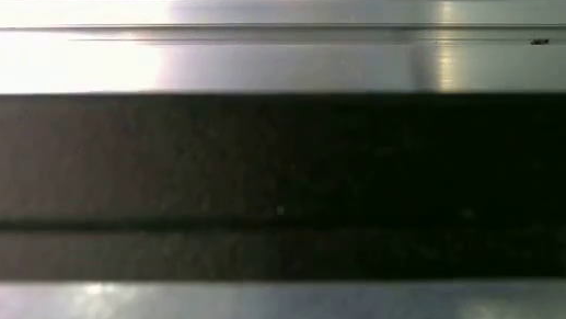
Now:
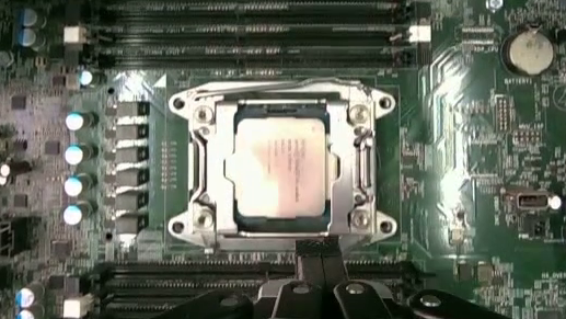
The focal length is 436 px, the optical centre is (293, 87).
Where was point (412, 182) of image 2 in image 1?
out of view
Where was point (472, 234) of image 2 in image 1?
out of view
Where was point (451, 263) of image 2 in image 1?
out of view
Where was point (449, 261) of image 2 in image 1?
out of view
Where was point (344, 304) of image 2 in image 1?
on the gripper
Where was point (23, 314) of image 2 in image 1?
out of view
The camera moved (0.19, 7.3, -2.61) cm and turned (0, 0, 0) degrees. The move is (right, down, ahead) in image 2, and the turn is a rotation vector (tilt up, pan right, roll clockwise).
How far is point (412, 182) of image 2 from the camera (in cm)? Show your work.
Match in image 1: out of view, so can't triangulate
Estimated depth ~ 19.7 cm
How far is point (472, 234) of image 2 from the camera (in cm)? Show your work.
Match in image 1: out of view, so can't triangulate
Estimated depth ~ 19.6 cm
